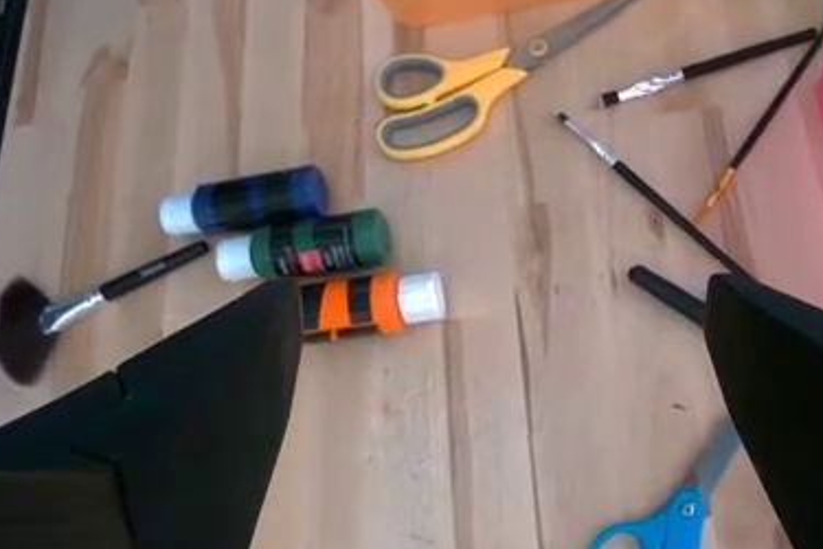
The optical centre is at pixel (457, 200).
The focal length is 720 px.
Give the blue scissors's location relative to the fingertip point as (x, y, z) in centimetres; axes follow the camera with x right, y down, z forward. -> 9.6, 14.8, 24.2
How far is the cylindrical orange bottle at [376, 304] from the fingertips along the camera's axes (x right, y down, z forward)? Express x, y, z in centimetres as the signed offset from the fingertips to it. -> -5.2, 4.3, 28.5
